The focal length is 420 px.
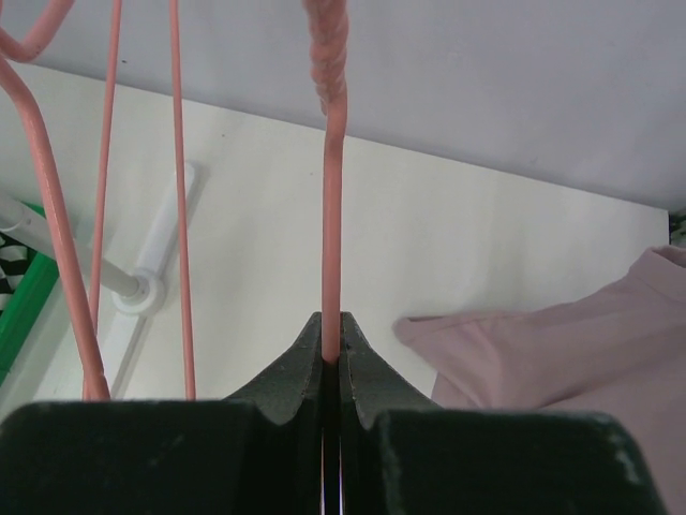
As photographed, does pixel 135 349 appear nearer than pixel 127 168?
Yes

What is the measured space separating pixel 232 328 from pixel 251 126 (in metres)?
0.296

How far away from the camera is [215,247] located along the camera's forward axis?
1.821 feet

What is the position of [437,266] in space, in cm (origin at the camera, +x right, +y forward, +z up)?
(12.8, 56.7, -0.7)

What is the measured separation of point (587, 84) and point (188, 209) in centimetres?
50.5

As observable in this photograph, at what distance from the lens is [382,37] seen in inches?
17.92

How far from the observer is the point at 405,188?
599 mm

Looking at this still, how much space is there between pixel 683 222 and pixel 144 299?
76.2cm

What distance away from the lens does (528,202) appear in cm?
60.6

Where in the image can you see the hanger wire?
(332, 215)

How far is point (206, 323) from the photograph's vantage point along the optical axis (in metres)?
0.524

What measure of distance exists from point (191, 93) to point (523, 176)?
0.507 m

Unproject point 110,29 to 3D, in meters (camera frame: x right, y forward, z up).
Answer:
(-0.294, 0.527, 0.294)

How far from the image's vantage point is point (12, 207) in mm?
276

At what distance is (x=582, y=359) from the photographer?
391 mm

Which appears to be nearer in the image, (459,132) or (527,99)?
(527,99)

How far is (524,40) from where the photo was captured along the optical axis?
420 mm

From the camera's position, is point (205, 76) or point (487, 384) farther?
point (205, 76)
